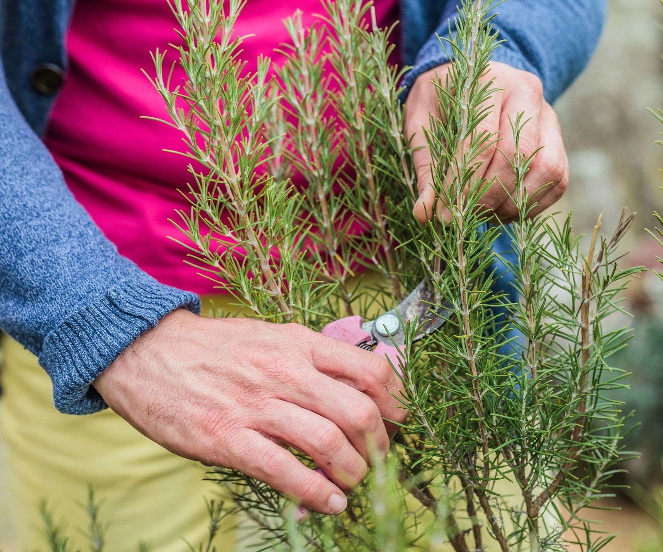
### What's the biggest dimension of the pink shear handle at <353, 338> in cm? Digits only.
11.0

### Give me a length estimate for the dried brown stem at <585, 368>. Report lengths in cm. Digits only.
14.5

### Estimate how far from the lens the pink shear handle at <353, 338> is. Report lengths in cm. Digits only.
45.8

